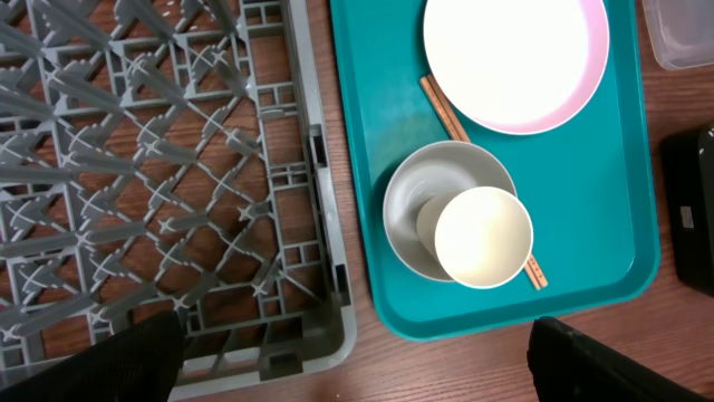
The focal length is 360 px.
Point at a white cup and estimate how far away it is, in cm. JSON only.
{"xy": [474, 225], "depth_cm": 26.8}
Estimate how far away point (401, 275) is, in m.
0.35
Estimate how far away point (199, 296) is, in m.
0.32
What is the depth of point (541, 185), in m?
0.37
